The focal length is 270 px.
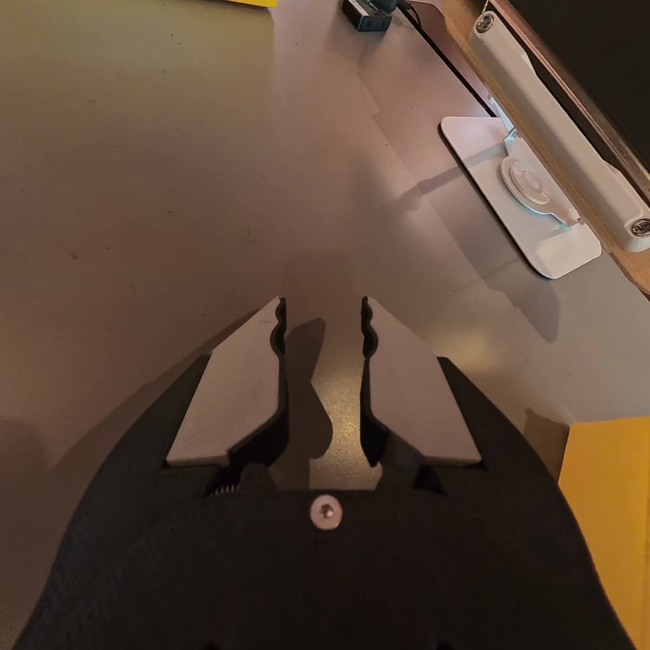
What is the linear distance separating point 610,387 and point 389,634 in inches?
13.60

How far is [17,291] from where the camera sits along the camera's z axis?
0.127 m

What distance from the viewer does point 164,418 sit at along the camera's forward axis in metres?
0.071

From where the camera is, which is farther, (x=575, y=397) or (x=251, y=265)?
(x=575, y=397)

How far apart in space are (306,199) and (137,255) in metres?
0.122

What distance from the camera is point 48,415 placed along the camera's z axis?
0.381 ft

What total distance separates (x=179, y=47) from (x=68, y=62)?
8.2 centimetres

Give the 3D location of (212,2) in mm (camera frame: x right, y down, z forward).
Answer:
(-103, -297, 251)

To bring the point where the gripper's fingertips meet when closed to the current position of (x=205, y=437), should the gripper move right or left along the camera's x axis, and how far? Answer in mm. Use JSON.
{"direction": "left", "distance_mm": 29}

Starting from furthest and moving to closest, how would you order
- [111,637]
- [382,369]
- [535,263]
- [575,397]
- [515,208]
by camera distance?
[515,208]
[535,263]
[575,397]
[382,369]
[111,637]

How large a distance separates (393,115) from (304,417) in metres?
0.323

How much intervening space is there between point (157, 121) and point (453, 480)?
257mm

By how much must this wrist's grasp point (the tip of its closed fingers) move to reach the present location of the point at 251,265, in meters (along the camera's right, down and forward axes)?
(-0.047, -0.024, 0.021)

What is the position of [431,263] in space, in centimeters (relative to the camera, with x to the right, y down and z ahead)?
(9.1, -5.3, 23.4)

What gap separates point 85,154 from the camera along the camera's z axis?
161 mm

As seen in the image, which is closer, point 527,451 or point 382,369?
point 527,451

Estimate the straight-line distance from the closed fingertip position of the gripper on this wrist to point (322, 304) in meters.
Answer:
0.029

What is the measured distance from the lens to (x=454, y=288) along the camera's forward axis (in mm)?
233

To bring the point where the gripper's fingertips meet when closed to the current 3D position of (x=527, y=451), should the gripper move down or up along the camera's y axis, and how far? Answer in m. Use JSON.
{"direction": "down", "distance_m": 0.044}

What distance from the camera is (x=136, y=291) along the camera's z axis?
0.145 m

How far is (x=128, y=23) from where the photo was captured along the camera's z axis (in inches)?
8.14

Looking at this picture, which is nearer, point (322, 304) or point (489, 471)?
point (489, 471)

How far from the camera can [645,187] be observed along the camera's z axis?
0.186m

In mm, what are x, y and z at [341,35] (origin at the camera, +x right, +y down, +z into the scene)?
(19, -332, 313)

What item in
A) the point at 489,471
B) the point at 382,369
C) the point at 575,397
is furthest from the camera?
the point at 575,397

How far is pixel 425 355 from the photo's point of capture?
0.308 feet
